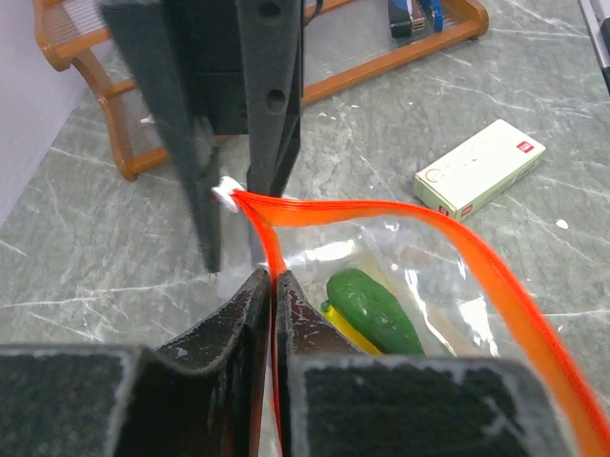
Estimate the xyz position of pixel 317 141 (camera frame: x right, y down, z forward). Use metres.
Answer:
(0.015, -0.104, 0.493)

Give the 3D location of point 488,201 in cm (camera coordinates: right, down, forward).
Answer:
(17.8, -2.6, 40.5)

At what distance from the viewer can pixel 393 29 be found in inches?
21.07

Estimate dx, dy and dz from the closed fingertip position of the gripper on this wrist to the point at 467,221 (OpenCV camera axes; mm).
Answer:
(169, -25, 255)

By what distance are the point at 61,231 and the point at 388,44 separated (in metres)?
0.485

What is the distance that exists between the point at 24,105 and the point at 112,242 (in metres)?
0.250

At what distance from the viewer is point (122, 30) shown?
140mm

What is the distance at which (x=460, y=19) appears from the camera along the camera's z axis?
54.9 centimetres

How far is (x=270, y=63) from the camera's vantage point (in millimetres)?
154

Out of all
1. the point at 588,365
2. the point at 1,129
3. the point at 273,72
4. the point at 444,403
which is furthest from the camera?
the point at 1,129

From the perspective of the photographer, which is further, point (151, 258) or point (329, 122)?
point (329, 122)

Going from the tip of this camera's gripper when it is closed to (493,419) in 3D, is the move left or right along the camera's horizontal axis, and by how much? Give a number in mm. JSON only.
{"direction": "right", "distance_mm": 26}

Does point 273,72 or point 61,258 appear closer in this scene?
point 273,72

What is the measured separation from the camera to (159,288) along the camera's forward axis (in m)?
0.418

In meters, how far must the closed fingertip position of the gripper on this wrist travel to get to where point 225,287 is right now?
0.269

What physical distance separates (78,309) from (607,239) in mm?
514

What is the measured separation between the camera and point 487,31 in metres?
0.551

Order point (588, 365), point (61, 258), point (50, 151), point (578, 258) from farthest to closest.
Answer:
point (50, 151) > point (61, 258) > point (578, 258) > point (588, 365)

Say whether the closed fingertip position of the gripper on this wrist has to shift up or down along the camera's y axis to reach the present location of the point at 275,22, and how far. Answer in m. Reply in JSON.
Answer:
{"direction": "up", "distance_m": 0.090}

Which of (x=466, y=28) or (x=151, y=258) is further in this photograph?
(x=466, y=28)

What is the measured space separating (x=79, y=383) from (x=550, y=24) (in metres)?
0.669

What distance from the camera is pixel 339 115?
1.677 feet

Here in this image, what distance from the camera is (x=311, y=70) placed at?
1.833ft

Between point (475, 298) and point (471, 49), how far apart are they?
0.350m

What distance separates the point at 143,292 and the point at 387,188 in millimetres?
277

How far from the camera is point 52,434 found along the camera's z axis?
0.098 feet

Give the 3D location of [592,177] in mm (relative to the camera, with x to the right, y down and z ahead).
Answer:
(282, -50, 410)
